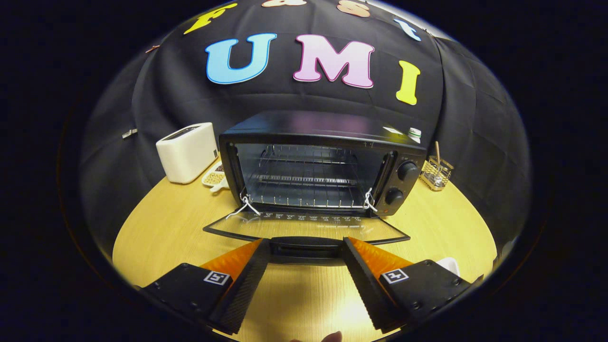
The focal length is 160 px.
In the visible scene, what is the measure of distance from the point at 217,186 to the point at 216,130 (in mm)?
431

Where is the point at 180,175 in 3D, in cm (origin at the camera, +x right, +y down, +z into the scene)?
(-37.4, -0.6, 34.4)

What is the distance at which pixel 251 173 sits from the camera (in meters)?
0.299

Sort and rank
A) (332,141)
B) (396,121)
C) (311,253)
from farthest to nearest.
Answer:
1. (396,121)
2. (332,141)
3. (311,253)

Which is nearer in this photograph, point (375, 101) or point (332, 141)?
point (332, 141)

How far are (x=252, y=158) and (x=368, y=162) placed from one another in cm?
23.9

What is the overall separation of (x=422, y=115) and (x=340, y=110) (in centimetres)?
52.5

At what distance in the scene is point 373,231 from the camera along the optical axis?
0.890ft

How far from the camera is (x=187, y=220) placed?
263 millimetres

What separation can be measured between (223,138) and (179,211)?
26.9 centimetres

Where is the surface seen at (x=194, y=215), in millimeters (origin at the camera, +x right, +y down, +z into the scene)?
(-262, 101, 279)

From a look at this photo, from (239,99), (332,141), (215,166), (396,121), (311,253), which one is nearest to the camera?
(311,253)

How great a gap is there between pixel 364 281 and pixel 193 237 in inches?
12.51

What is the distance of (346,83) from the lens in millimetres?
544

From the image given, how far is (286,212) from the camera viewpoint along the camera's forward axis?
11.77 inches

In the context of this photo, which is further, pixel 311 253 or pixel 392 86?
pixel 392 86

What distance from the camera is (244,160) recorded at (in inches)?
10.14

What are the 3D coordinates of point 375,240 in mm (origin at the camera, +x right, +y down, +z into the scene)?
(122, 133, 244)

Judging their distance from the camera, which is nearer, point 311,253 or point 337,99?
point 311,253

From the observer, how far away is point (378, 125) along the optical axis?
29.0cm

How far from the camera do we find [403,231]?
263mm

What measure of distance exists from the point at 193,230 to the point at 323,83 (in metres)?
0.721

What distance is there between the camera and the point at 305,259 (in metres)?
0.134
